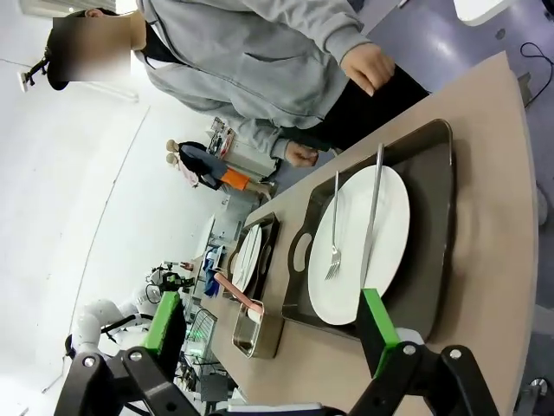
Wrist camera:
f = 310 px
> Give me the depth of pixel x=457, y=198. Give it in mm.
It's about 336 mm away.
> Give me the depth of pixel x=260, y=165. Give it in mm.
It's about 4557 mm away.
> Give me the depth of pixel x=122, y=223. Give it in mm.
It's about 4591 mm away.
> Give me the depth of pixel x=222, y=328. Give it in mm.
It's about 1105 mm away.
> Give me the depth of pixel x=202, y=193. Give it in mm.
It's about 5089 mm away.
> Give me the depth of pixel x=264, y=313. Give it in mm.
It's about 632 mm away.
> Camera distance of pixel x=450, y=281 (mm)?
Close to 307 mm.
